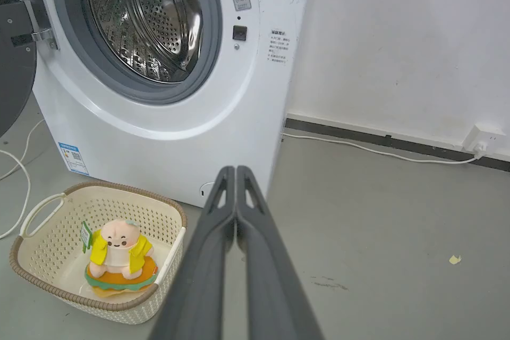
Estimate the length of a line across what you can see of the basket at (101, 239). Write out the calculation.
Actual size ≈ 25.7 cm
Edge pixels: (74, 307), (123, 185)
Size in the image = √((123 - 74)² + (307 - 185)²) = 131 px
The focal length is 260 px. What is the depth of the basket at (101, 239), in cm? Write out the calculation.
Distance from the camera = focal length · actual size / size in the image = 260 · 25.7 / 131 = 51.0 cm
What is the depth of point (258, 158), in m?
0.538
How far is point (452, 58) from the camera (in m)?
0.770
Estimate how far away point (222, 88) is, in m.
0.488
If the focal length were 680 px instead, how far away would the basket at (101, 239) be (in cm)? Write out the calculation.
Distance from the camera = focal length · actual size / size in the image = 680 · 25.7 / 131 = 133.4 cm
